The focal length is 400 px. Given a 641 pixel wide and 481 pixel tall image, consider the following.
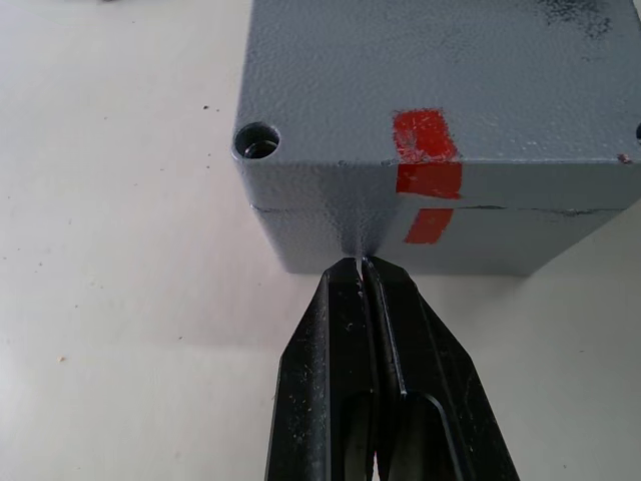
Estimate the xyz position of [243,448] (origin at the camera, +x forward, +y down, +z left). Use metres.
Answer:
(0.101, 0.054, 0.020)

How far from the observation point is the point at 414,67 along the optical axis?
0.07 metres

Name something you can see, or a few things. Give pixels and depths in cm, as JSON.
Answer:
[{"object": "lid", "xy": [431, 71], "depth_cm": 7.3}, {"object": "box", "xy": [442, 120], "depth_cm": 6.9}]

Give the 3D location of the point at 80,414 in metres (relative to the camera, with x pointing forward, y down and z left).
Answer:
(0.106, 0.048, 0.066)

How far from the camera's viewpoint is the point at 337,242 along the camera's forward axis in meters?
0.09

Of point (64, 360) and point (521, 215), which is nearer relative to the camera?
point (521, 215)

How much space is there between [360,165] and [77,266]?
0.10m

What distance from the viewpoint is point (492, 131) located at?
0.221 ft

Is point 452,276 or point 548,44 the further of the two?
point 452,276

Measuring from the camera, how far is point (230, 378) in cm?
10.8

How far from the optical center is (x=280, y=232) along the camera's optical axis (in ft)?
0.30

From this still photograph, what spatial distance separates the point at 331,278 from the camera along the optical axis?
87 millimetres

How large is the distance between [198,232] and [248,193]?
0.05 meters

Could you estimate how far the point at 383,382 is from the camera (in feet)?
0.21

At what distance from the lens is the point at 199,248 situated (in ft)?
0.41

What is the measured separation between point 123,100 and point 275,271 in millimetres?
94

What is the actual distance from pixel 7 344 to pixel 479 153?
0.14m

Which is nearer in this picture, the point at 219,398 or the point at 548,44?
the point at 548,44
